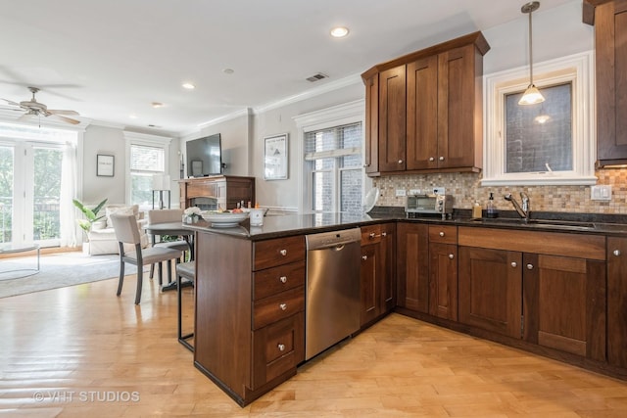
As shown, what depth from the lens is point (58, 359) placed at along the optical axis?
2053 mm

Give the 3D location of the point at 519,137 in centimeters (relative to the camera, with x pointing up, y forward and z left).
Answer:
(65, 271, -186)

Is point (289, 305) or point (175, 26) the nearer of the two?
point (289, 305)

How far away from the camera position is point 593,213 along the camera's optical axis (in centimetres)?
230

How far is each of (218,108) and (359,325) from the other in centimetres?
451

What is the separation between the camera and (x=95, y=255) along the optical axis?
5652mm

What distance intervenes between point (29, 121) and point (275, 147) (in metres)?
4.76

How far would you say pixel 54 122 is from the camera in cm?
583

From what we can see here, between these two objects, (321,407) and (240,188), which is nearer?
(321,407)

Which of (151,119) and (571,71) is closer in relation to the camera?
(571,71)

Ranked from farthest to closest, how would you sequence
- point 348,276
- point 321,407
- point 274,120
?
point 274,120 > point 348,276 > point 321,407

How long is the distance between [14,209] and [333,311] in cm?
668

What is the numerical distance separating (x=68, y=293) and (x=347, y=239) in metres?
3.45

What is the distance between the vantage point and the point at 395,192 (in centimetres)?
348

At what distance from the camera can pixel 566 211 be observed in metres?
2.41

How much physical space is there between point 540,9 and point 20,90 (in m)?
6.52

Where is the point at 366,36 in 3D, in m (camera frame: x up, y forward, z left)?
(1.69, 2.94, -0.52)

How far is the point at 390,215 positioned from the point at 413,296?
3.16ft

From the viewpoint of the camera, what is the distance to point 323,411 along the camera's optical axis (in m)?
1.55

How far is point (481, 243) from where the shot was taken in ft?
7.57

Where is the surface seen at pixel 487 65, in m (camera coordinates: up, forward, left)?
(1.35, 2.81, -1.63)

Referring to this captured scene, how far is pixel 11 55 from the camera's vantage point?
3309 millimetres

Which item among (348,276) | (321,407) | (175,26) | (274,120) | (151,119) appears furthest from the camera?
(151,119)
